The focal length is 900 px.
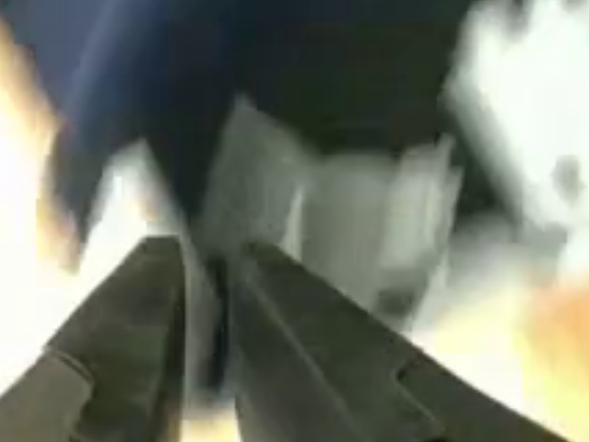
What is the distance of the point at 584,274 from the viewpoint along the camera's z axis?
5.61 inches

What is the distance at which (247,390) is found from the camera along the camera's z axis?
0.092 metres

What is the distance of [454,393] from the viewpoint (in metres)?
0.073

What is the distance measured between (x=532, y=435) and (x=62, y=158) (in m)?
0.107

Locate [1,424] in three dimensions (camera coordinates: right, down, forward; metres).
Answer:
(-0.021, 0.014, 0.062)

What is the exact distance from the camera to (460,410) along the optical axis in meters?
0.070

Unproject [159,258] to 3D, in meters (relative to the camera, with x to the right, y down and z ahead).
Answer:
(-0.015, 0.004, 0.096)

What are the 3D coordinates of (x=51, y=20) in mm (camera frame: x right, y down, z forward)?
(-43, -35, 152)

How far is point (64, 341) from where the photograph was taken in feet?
0.247

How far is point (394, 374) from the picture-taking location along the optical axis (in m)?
0.075

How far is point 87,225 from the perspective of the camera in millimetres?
157

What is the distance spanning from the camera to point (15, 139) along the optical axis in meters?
0.158

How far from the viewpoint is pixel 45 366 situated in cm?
7.0
